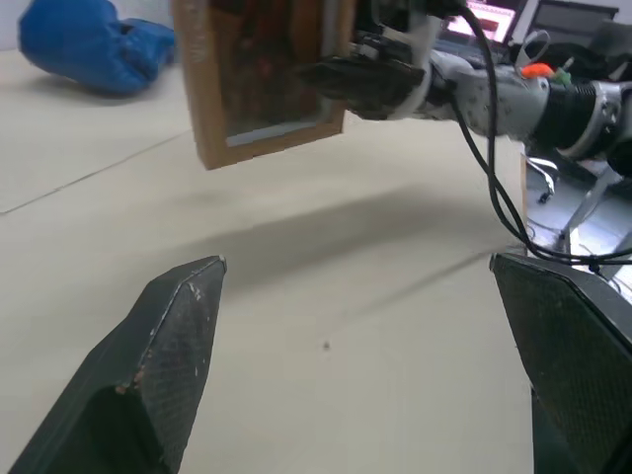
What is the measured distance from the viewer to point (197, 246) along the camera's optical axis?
0.935 ft

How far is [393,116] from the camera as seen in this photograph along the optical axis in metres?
0.285

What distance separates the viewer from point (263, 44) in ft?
0.771

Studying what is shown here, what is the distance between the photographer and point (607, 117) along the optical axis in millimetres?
309

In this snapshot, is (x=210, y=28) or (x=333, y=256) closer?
(x=210, y=28)

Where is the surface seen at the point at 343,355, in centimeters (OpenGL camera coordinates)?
(1.6, -6.8, -22.6)

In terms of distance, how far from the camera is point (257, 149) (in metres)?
0.278

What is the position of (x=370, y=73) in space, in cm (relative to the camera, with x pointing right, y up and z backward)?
(3.5, 10.6, -25.0)

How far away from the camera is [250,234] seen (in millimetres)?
304

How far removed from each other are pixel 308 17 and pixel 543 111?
8.12 inches

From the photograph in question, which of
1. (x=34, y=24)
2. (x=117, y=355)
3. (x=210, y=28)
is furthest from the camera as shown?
(x=34, y=24)

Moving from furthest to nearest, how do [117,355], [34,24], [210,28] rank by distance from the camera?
[34,24] > [210,28] > [117,355]

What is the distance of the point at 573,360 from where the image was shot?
69 millimetres

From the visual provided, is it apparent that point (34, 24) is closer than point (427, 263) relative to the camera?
No

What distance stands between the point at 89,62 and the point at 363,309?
45.3 cm

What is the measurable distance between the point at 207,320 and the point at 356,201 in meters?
0.291

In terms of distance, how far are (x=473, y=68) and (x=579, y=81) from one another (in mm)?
92

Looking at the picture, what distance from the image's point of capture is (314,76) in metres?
0.244

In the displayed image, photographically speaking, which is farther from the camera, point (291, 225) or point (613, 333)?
point (291, 225)

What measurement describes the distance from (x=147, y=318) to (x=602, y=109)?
373mm

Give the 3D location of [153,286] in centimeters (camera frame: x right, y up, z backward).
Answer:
(-3.1, -0.9, -7.5)

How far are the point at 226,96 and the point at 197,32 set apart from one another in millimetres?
40

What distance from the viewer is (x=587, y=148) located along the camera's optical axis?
1.047ft
